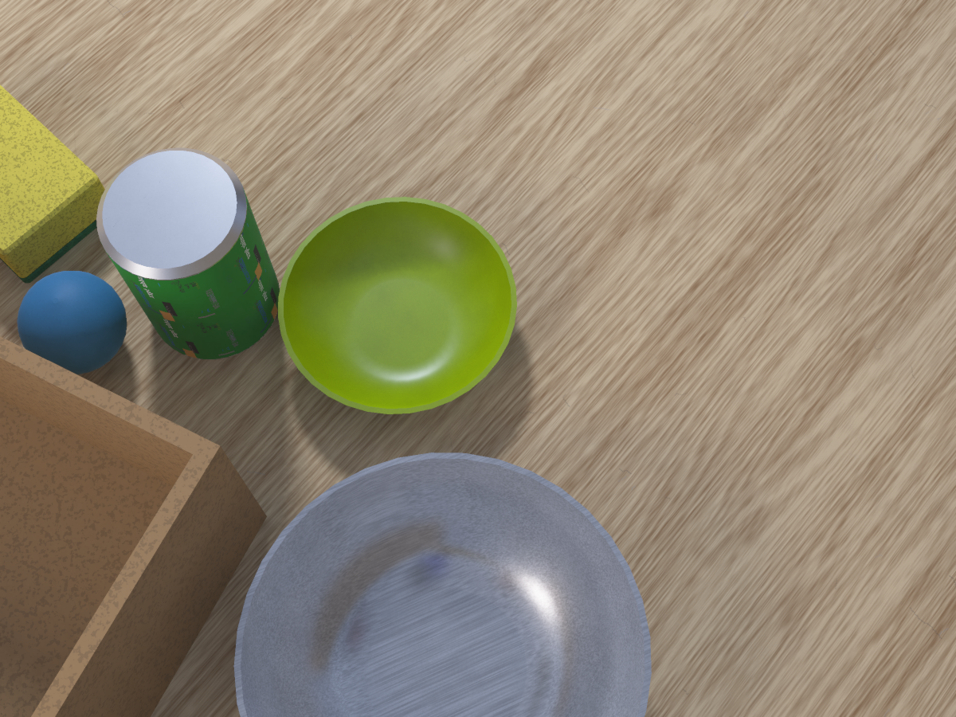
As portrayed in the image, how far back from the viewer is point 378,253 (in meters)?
0.705

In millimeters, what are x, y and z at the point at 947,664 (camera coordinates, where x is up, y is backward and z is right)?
(-155, -622, 238)

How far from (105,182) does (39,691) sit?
296mm

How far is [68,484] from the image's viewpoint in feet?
2.168

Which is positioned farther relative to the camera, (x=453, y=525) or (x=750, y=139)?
(x=750, y=139)

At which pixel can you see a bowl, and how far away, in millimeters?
(397, 305), 697 millimeters

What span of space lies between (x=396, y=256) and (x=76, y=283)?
176 mm

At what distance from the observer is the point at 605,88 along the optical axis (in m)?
0.756

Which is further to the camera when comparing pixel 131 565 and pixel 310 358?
pixel 310 358

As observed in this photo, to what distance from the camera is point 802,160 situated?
0.734m

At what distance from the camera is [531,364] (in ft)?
2.254

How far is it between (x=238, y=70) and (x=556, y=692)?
1.386 feet

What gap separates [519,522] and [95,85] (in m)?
0.387

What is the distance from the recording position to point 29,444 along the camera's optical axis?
26.38 inches

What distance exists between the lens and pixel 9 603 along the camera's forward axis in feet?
2.090

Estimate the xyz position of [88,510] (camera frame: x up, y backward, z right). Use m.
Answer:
(-0.081, -0.655, -0.208)

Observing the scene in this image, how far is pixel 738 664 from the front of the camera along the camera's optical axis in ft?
2.044

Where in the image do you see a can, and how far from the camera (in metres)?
(190, 252), 0.593 metres
